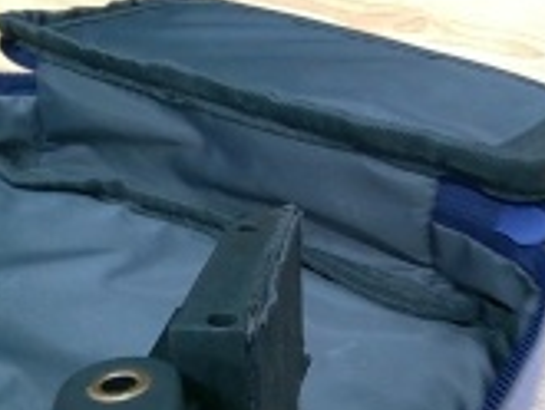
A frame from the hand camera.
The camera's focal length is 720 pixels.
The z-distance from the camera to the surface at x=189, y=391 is 7.1 centimetres.
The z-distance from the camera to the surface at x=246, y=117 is 20.8 centimetres.
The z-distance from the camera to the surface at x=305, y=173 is 20.1 centimetres.
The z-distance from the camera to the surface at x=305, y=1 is 33.8 centimetres.
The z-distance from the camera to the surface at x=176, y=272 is 21.5 centimetres.
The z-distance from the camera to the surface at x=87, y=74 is 24.7 centimetres.
